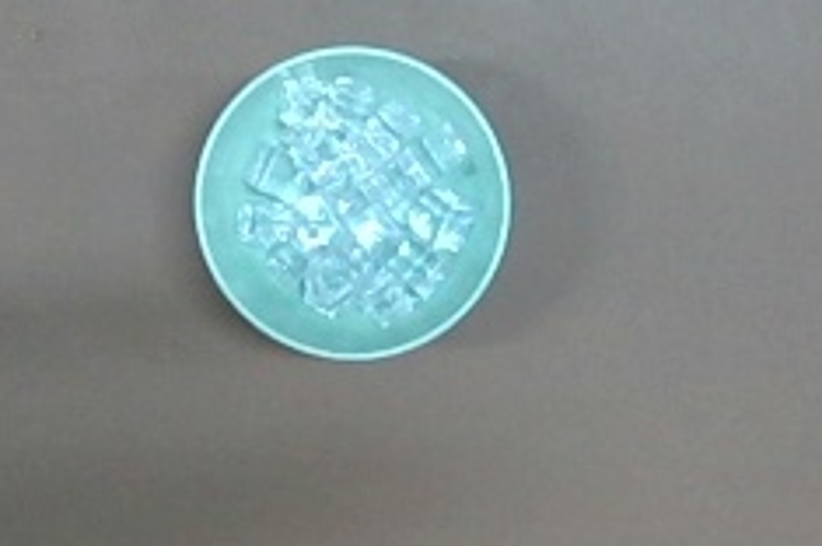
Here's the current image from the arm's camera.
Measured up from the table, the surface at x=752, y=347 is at 0 mm.
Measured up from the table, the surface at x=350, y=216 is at 24 mm.
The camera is 637 mm above the table.
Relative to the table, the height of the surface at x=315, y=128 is 26 mm.
